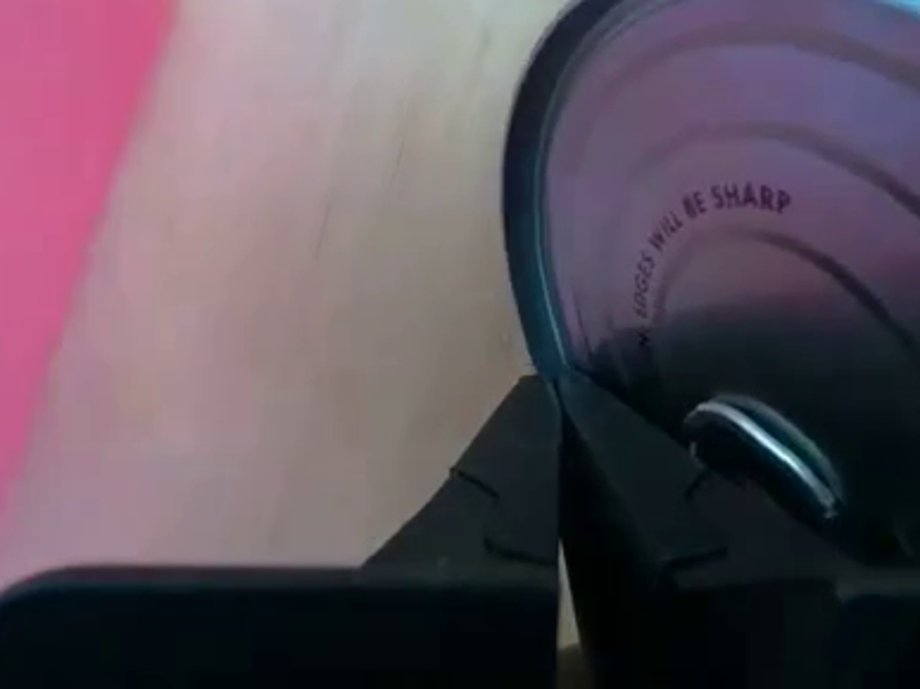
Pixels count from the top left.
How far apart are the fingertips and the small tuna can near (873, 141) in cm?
Roughly 5.6 centimetres.

